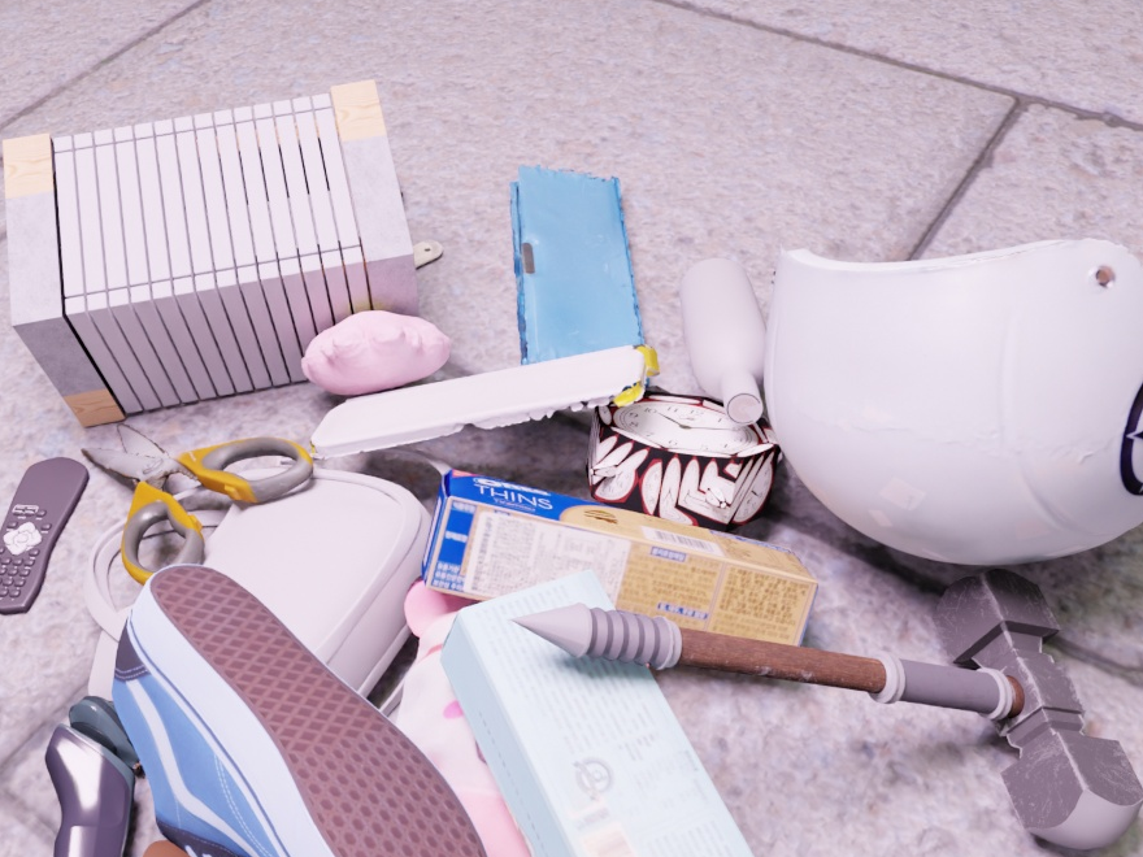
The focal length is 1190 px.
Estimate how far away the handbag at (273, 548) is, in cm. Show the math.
Endpoints: (88, 557), (424, 557)
Real span: about 20.2 cm
Span in pixels = 424 - 88 = 336 px
Depth = focal length * real span / span in pixels = 1190 * 20.2 / 336 = 71.5 cm
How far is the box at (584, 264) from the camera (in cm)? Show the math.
Endpoints: (535, 166), (566, 357)
Real span: about 14.4 cm
Span in pixels = sqrt((566 - 535)^2 + (357 - 166)^2) = 193 px
Depth = focal length * real span / span in pixels = 1190 * 14.4 / 193 = 88.8 cm
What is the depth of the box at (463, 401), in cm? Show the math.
Endpoints: (313, 434), (657, 368)
Real span: about 21.9 cm
Span in pixels = sqrt((657 - 313)^2 + (434 - 368)^2) = 350 px
Depth = focal length * real span / span in pixels = 1190 * 21.9 / 350 = 74.5 cm
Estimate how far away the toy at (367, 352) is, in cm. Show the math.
Endpoints: (301, 367), (448, 336)
Real span: about 9.8 cm
Span in pixels = sqrt((448 - 301)^2 + (367 - 336)^2) = 150 px
Depth = focal length * real span / span in pixels = 1190 * 9.8 / 150 = 77.7 cm
